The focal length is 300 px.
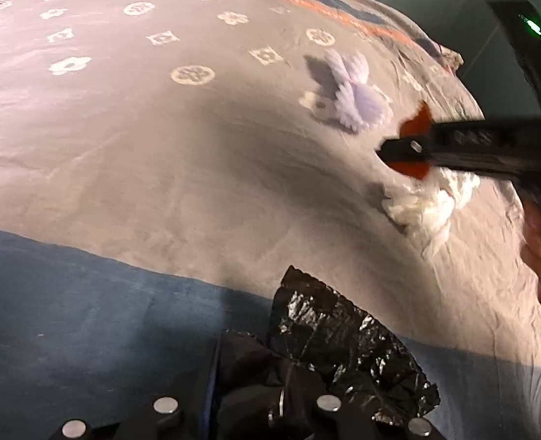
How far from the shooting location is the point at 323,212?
208 mm

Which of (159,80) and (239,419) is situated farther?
(159,80)

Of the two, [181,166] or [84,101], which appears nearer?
[181,166]

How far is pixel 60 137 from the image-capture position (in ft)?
0.62

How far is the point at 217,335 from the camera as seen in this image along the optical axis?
0.14 m

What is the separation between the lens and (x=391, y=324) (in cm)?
17.1

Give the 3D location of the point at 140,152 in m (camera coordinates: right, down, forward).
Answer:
(-0.091, -0.051, 0.198)

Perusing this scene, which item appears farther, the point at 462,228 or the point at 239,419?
the point at 462,228

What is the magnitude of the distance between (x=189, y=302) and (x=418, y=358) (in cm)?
14.6

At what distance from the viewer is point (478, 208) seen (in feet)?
0.95

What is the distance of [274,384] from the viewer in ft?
0.27

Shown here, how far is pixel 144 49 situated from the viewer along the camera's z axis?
0.29 meters

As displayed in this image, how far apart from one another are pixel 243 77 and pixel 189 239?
0.688ft

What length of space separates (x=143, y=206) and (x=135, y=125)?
0.281 feet

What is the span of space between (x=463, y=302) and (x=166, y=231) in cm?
22.7

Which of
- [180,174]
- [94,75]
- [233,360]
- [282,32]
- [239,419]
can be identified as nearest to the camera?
[239,419]

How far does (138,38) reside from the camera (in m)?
0.30

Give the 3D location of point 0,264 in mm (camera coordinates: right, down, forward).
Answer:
(-154, 17, 119)

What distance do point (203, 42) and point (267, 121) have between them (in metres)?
0.17

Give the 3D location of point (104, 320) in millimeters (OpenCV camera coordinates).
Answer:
(-81, 46, 124)

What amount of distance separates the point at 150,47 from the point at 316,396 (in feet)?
1.23

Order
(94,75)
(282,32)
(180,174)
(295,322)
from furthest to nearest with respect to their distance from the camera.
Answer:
1. (282,32)
2. (94,75)
3. (180,174)
4. (295,322)

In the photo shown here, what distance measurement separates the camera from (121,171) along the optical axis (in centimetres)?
18.4
